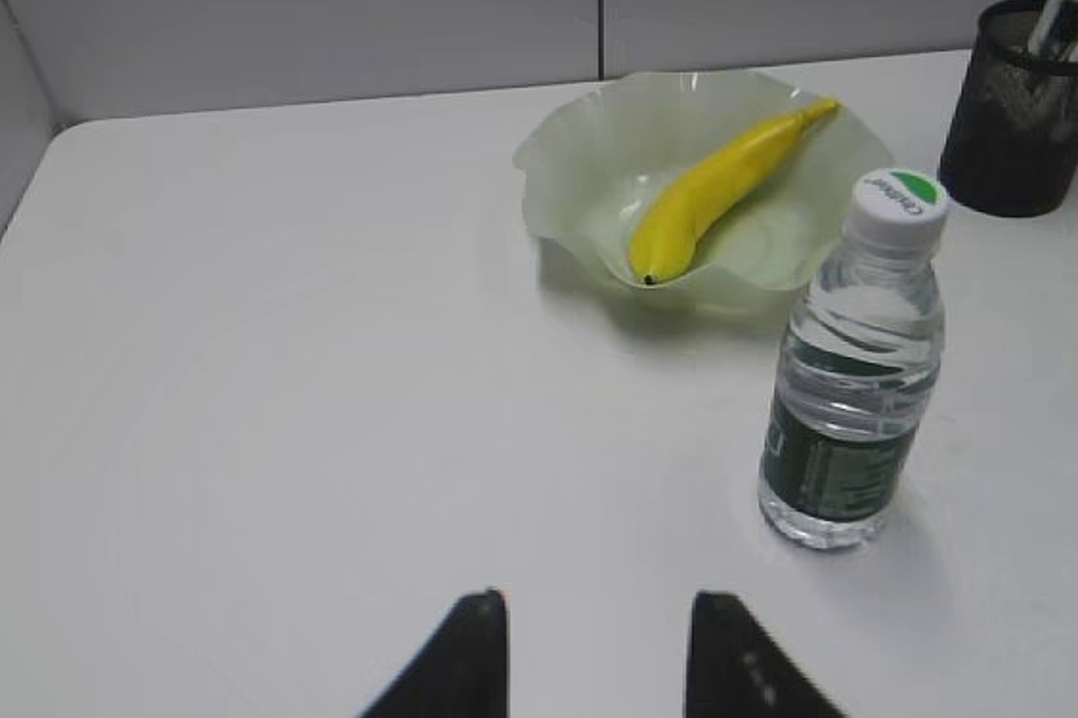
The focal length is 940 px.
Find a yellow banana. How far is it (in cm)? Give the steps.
Location: (727, 182)
Edges: (703, 158), (745, 197)
Apparent size = sqrt((745 - 703)^2 + (197 - 158)^2) = 57 px
Actual size: about 3.4 cm
Depth = focal length * actual size / apparent size = 940 * 3.4 / 57 = 56.1 cm
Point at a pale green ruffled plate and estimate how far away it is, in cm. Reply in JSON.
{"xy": [564, 197], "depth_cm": 57.1}
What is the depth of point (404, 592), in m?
0.409
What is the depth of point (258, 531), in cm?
43.2
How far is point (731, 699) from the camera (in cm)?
9.1
